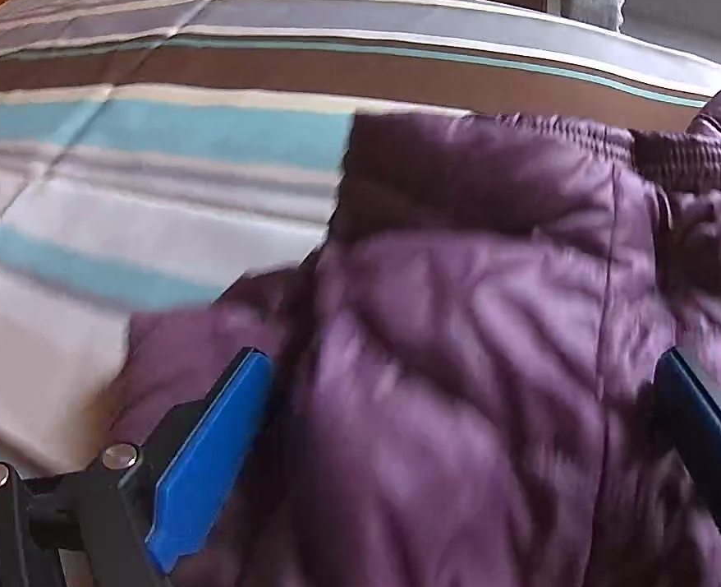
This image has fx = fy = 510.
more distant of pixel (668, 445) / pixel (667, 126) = pixel (667, 126)
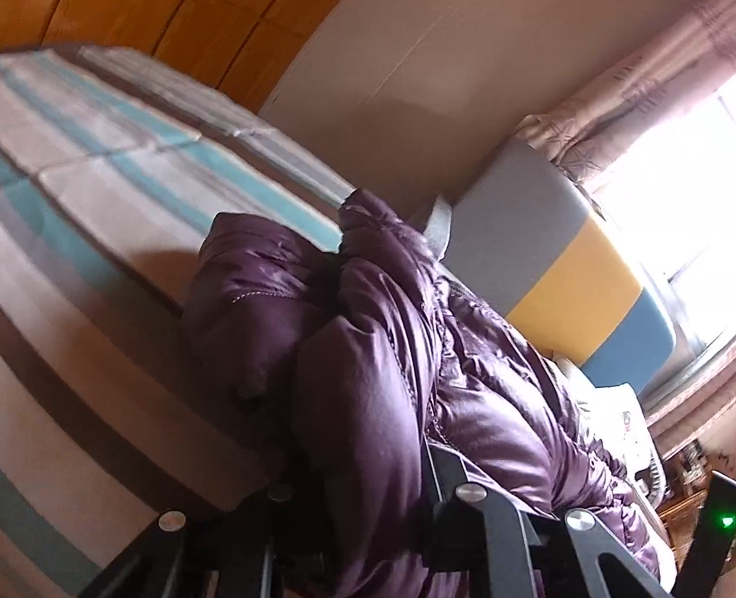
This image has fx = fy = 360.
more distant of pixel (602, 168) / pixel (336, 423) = pixel (602, 168)
